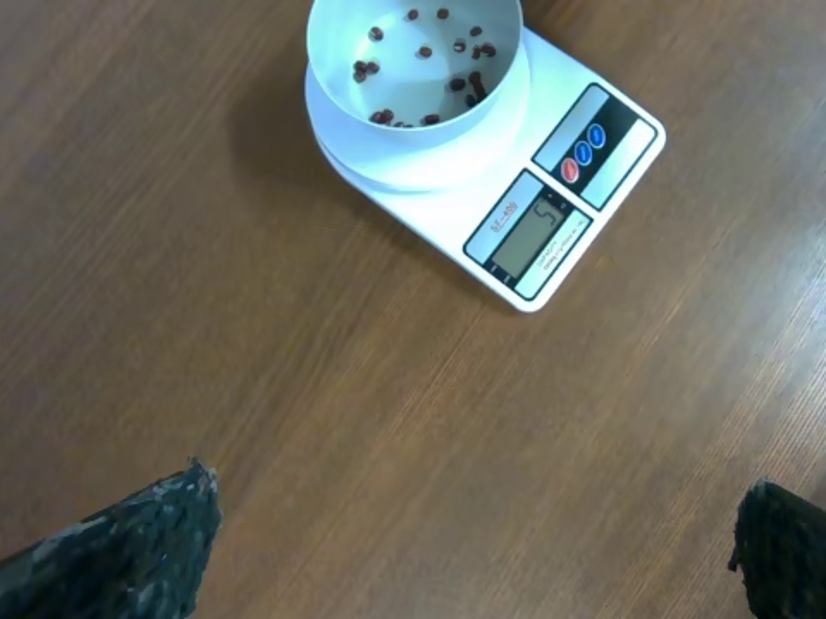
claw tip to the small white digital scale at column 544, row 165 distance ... 29cm
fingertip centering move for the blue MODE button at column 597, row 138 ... right 7cm and up 1cm
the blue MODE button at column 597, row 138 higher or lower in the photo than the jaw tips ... higher
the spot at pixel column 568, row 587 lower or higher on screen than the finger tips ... lower
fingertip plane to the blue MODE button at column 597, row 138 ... 30cm
